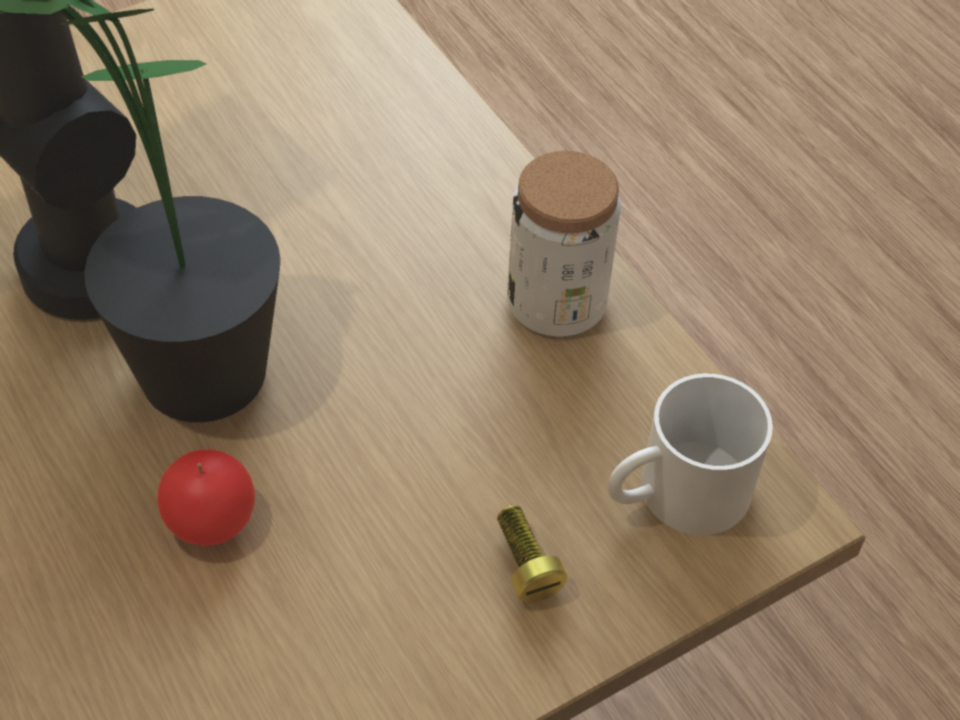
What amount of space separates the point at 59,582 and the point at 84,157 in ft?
0.994

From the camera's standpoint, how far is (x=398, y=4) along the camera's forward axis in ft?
4.774

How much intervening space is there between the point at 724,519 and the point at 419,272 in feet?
1.093

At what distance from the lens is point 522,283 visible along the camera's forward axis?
117.3cm

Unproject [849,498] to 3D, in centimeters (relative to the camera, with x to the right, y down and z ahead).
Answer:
(49.7, 18.6, 203.9)

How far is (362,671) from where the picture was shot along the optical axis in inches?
40.39

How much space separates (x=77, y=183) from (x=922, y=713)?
4.109 ft

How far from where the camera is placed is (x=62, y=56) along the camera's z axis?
1.038 metres

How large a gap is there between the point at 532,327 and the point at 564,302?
0.045 m

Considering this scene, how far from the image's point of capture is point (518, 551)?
1.059 meters

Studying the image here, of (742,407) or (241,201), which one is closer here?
(742,407)

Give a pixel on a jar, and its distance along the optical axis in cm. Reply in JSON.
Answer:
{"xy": [562, 242], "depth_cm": 111.5}

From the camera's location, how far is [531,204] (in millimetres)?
1110

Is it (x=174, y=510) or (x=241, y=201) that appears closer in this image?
(x=174, y=510)

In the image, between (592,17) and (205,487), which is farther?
(592,17)

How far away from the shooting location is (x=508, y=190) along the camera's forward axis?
1.307m

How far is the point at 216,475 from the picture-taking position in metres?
1.046

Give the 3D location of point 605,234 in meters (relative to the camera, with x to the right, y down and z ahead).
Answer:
(0.093, -0.093, 1.124)
